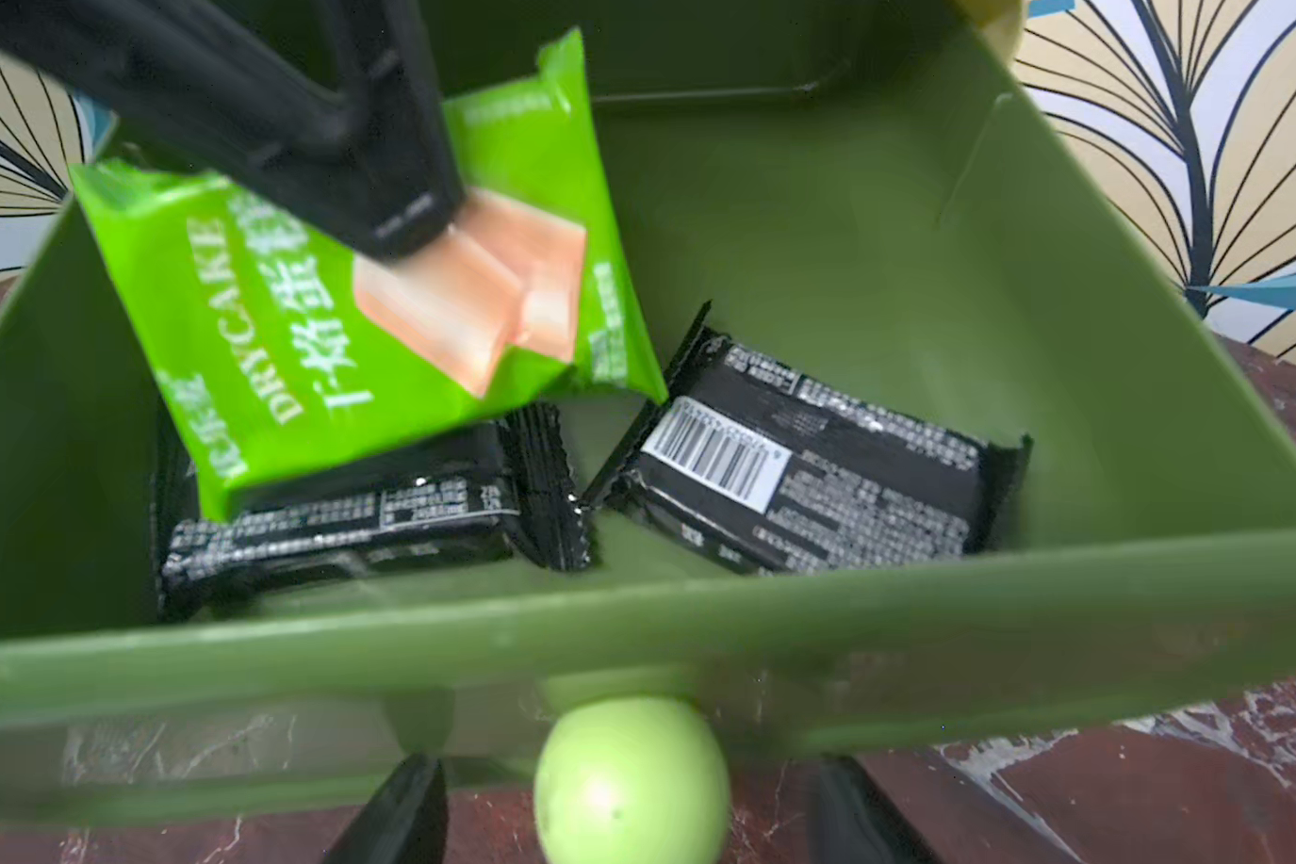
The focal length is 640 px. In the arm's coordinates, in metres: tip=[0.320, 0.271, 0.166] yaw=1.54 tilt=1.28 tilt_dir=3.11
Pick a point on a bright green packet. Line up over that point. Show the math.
Bright green packet: pixel (296, 389)
Going straight down, the gripper lands at: (627, 788)
Gap right in the picture: about -0.049 m
Gap up in the picture: about 0.037 m
Picture right, in the arm's axes = (cos(yaw), sin(yaw)) = (cos(1.54), sin(1.54)) = (0.031, 1.000)
Picture up, in the arm's axes = (-sin(yaw), cos(yaw)) = (-1.000, 0.031)
Move = gap right * picture right + gap up * picture up = -0.049 * (0.031, 1.000) + 0.037 * (-1.000, 0.031) = (-0.039, -0.048) m
Target = tip + move = (0.320, 0.271) + (-0.039, -0.048) = (0.281, 0.223) m
Length of the move = sqrt((-0.039)^2 + (-0.048)^2) = 0.062 m
Lined up already (within 0.02 m)? 0.062 >= 0.02, so no
